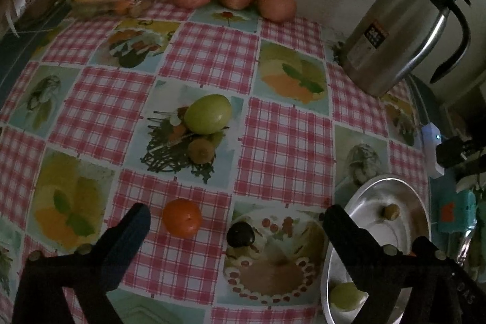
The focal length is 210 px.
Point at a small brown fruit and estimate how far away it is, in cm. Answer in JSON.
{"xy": [200, 149], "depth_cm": 20.2}
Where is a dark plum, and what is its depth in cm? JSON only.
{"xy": [240, 235], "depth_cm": 18.2}
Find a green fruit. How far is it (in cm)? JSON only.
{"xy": [208, 114], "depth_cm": 20.6}
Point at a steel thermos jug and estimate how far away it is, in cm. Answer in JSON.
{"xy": [399, 30], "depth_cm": 20.4}
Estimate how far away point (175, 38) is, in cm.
27.7
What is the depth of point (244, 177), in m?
0.222
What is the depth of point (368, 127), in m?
0.282
